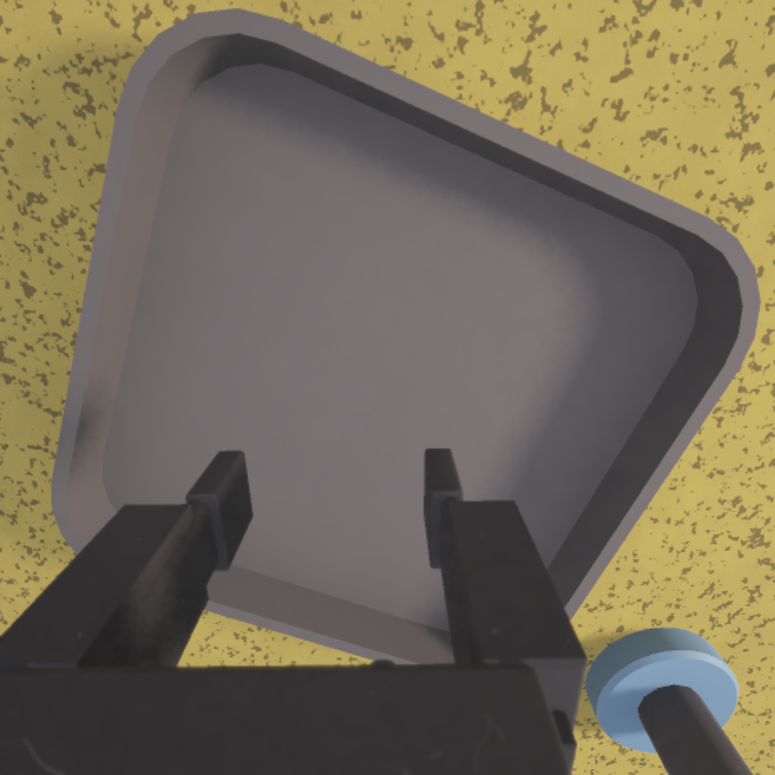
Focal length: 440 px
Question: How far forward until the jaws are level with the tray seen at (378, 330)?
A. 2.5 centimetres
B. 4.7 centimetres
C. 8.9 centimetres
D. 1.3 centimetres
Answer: C

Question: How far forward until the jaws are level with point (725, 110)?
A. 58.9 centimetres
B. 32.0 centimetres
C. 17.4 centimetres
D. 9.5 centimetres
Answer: D

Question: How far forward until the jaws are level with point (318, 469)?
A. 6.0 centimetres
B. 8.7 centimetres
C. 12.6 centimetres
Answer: B

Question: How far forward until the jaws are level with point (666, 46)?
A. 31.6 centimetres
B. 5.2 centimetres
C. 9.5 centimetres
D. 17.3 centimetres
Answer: C

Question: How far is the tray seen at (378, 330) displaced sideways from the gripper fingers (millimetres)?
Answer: 13 millimetres right.

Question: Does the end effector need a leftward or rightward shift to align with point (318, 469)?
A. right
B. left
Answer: B

